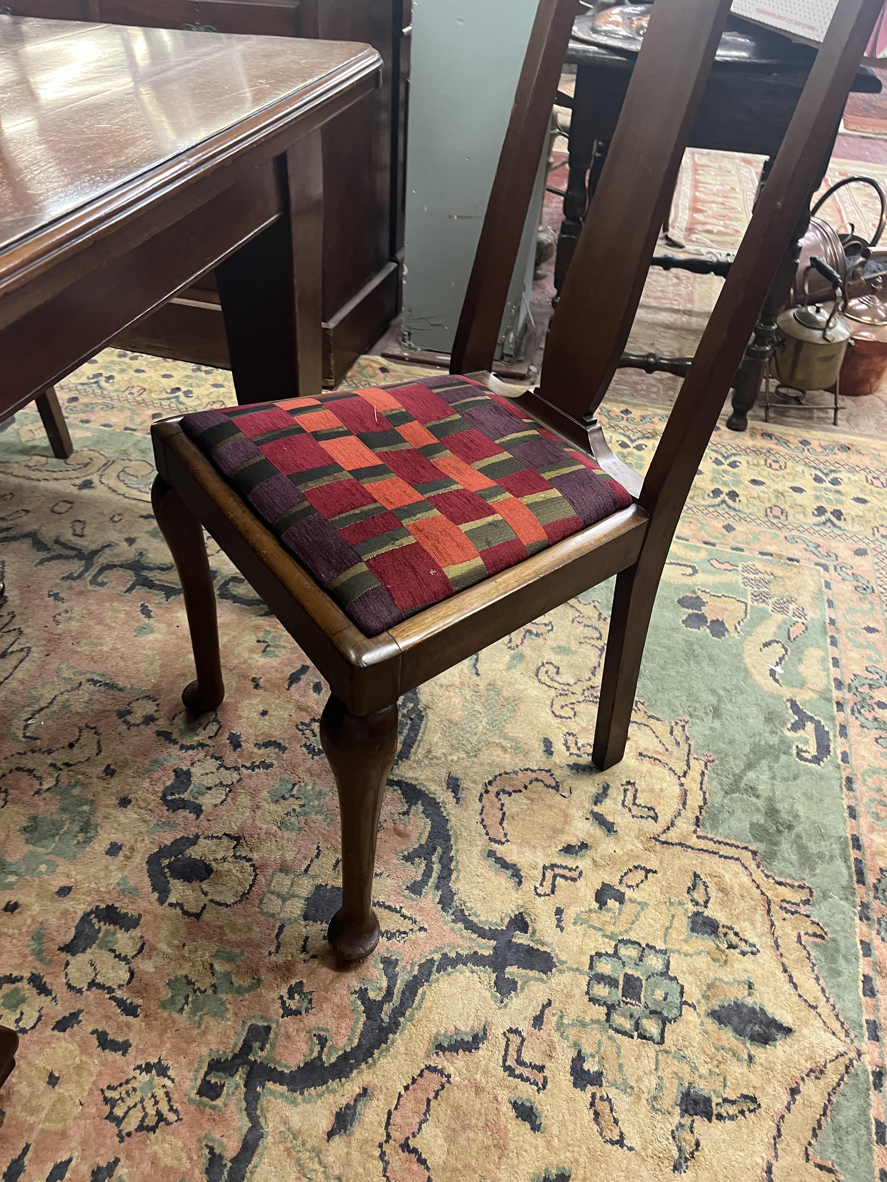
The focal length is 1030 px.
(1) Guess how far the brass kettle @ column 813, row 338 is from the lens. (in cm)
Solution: ~209.5 cm.
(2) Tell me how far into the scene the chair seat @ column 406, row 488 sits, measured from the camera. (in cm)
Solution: ~110.6 cm.
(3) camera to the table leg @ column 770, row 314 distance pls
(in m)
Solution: ~2.017 m.
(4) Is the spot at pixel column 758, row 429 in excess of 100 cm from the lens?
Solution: Yes.
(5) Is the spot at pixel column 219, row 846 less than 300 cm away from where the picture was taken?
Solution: Yes.
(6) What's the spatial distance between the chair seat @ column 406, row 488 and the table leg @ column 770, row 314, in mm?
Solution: ~1216 mm.
